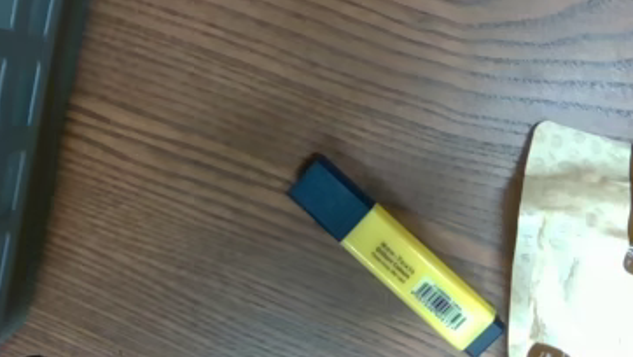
### What's the depth to point <280, 189> (centimeters)? Just the number.
27.2

### What's the depth to point <424, 2> (centimeters)? Just the number.
25.1

### What's the depth to point <42, 322> (centimeters)? Just the number.
30.2

